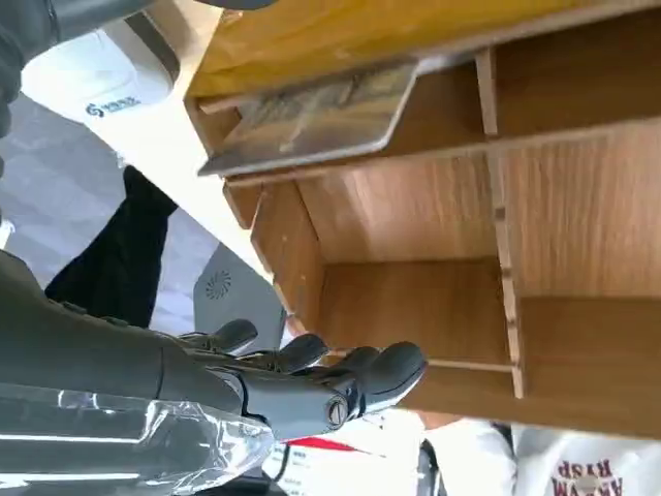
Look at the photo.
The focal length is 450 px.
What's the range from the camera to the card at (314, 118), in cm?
about 12.0 cm
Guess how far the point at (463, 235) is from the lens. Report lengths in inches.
about 8.4 in
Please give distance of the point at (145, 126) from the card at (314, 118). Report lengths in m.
about 0.200 m
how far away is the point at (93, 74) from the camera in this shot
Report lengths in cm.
about 20.3 cm
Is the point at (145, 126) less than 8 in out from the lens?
no
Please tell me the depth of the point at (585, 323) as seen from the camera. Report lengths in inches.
about 8.4 in
